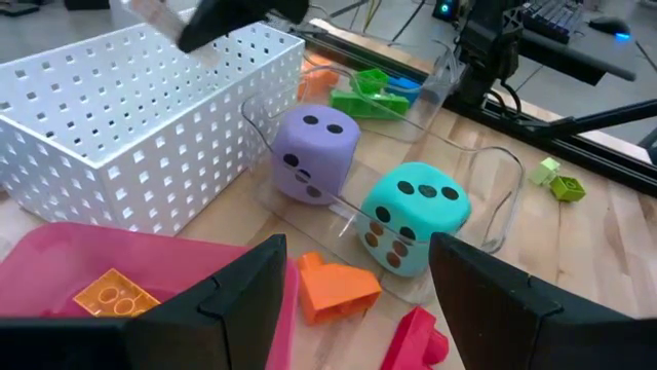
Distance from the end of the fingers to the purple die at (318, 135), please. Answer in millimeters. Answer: About 237 mm.
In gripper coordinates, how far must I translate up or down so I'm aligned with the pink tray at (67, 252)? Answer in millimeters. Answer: Move 73 mm down.
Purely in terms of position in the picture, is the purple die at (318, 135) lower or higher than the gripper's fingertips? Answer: The purple die at (318, 135) is higher in the picture.
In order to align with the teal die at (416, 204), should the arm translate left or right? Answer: Looks like right.
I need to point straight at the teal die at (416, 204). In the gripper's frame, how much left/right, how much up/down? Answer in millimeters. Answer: Move the gripper 63 mm right and 57 mm down.
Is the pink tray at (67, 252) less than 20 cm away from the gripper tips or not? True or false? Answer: False
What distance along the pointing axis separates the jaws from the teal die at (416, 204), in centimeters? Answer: The teal die at (416, 204): 17.2 cm.
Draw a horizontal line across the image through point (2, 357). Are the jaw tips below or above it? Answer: In the image, the jaw tips are above point (2, 357).
